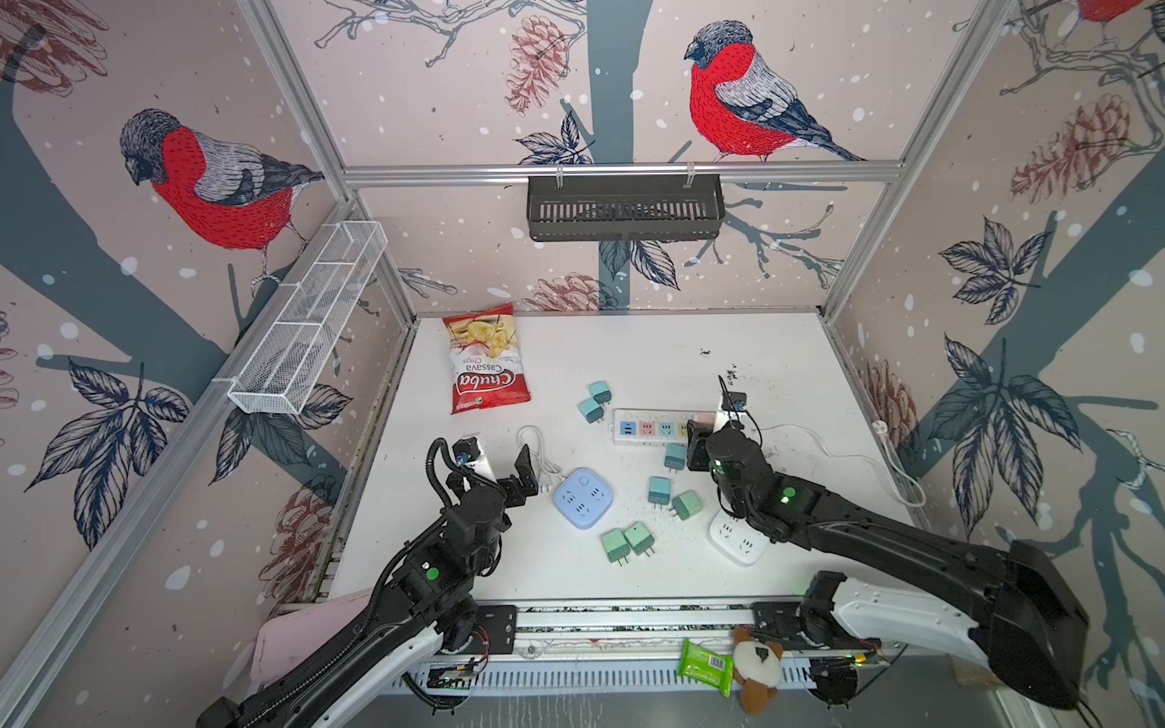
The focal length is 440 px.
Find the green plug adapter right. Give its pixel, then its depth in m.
(641, 541), 0.820 m
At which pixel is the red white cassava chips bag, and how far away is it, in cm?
(487, 370), 106.1 cm
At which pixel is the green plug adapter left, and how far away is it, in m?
(614, 541), 0.835 m
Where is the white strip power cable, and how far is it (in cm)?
(761, 391), 106.8 cm
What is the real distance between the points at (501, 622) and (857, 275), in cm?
113.8
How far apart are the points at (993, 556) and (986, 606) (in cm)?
5.3
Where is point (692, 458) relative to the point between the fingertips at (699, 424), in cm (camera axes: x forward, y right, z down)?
-9.7, -3.5, 3.9
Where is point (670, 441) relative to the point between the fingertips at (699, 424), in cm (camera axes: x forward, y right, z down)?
13.1, -3.1, 5.9
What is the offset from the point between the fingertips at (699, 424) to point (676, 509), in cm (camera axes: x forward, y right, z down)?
5.3, -3.3, 17.6
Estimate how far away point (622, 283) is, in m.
1.215
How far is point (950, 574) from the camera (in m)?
0.450
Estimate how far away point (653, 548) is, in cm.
82.8
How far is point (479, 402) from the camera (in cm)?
102.8
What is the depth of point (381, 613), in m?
0.533
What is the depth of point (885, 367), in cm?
102.0
